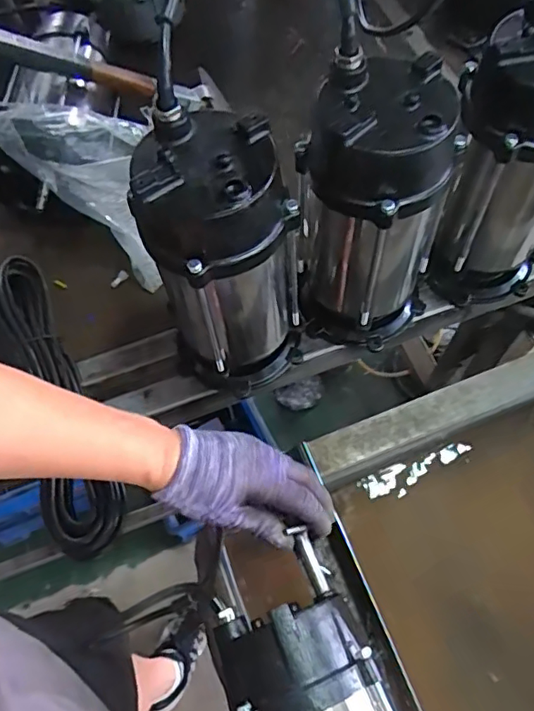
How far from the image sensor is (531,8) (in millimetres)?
461

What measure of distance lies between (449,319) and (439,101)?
31.9 centimetres

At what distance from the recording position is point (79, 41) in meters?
0.76

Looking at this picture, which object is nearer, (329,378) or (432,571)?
(432,571)

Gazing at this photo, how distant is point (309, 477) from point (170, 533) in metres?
0.82

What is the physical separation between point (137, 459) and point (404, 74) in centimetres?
37.2

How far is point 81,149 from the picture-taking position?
65.3 cm

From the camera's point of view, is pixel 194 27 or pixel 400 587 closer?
pixel 400 587

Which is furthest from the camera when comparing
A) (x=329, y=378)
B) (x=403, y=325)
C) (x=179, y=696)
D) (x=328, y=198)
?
(x=329, y=378)

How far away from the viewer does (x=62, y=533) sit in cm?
53.9

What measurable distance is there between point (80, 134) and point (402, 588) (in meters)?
0.70

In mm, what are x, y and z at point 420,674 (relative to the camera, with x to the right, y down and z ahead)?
(196, 406, 710)

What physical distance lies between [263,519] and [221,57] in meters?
0.83

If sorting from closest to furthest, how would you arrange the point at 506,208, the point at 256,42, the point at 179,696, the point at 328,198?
1. the point at 328,198
2. the point at 506,208
3. the point at 256,42
4. the point at 179,696

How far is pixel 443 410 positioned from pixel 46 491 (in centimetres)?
41.9

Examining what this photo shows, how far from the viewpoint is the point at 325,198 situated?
1.555 feet

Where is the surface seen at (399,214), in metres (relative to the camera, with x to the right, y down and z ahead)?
(0.108, -0.115, 0.454)

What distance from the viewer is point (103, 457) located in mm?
426

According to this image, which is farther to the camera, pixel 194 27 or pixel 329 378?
pixel 329 378

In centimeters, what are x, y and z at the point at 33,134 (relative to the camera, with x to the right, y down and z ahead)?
(-26.7, -25.2, 63.6)

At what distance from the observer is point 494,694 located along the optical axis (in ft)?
2.23

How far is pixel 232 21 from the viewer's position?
37.79 inches

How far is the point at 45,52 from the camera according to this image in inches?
26.55
